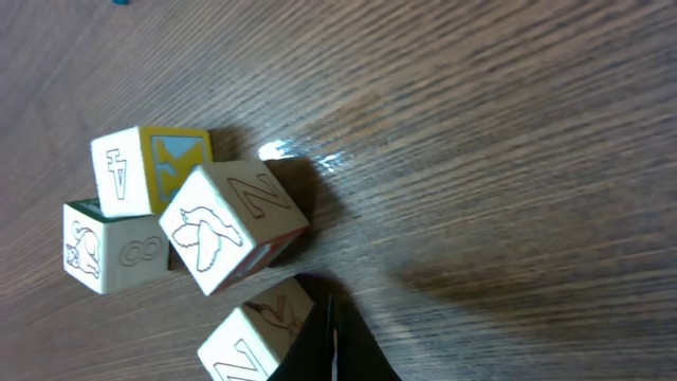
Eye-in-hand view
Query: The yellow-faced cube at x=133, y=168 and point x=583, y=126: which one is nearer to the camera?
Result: Point x=583, y=126
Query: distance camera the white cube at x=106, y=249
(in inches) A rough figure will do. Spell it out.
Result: Five inches
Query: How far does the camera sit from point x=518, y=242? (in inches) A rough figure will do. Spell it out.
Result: Four inches
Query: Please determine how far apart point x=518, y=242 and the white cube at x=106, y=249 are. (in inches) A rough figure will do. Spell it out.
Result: Six inches
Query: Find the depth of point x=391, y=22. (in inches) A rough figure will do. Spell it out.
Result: Four inches
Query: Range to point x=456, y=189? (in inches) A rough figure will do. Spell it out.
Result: Four inches
